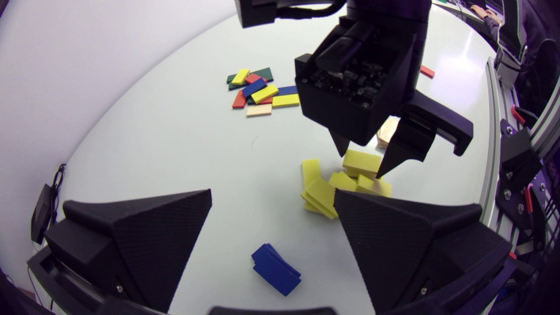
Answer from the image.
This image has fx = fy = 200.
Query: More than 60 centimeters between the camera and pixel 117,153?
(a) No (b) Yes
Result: (a) No
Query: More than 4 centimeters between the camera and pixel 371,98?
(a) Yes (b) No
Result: (a) Yes
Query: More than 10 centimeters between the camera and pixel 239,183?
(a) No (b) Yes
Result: (b) Yes
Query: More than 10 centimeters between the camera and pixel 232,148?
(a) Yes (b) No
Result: (a) Yes
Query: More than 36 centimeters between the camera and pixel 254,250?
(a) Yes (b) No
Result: (b) No
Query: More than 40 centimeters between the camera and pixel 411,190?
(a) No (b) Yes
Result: (a) No
